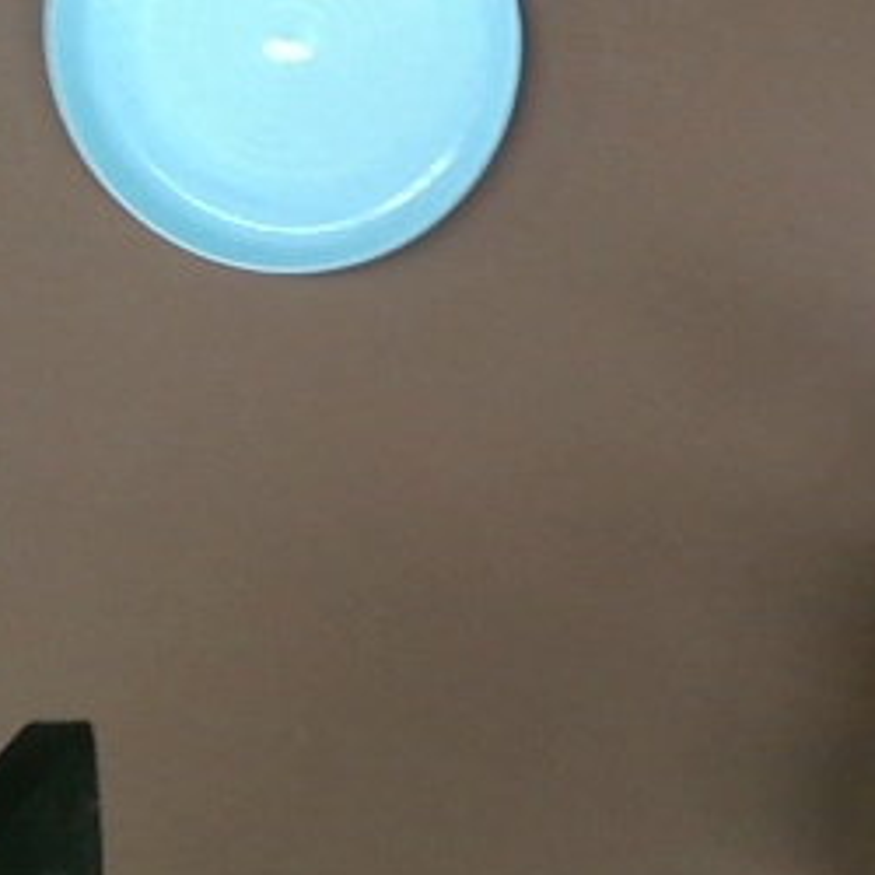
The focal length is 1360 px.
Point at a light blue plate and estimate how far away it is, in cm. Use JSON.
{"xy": [285, 33], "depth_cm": 54.4}
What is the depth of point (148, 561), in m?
0.584
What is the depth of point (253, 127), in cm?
55.0
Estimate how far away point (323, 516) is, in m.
0.586
